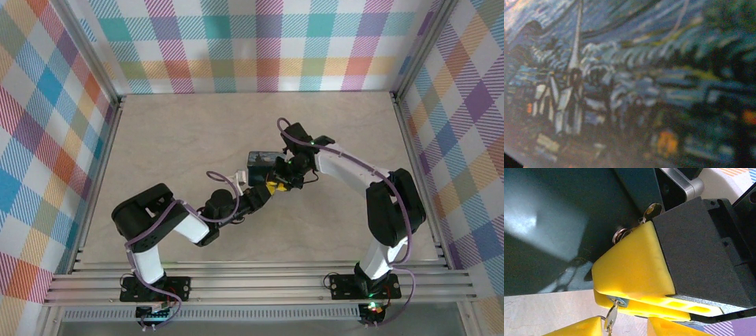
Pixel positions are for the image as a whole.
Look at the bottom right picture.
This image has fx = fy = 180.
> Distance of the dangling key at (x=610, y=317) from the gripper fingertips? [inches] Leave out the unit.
0.4
